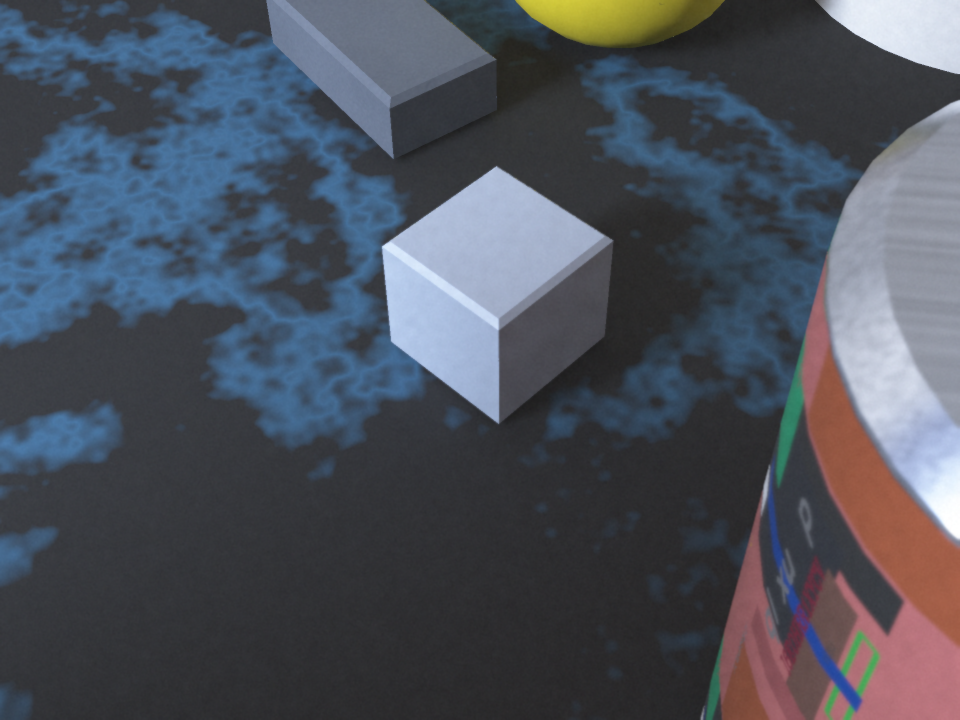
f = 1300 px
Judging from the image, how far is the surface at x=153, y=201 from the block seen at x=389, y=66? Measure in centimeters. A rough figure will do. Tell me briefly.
Going straight from the surface at x=153, y=201 to the block seen at x=389, y=66 covers 6 cm.
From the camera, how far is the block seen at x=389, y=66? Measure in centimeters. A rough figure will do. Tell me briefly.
From where the picture was taken, the block seen at x=389, y=66 is about 28 cm away.
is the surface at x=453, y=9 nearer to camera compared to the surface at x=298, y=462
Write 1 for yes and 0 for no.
0
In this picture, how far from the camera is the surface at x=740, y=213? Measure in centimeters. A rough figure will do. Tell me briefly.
Looking through the camera, the surface at x=740, y=213 is about 27 cm away.
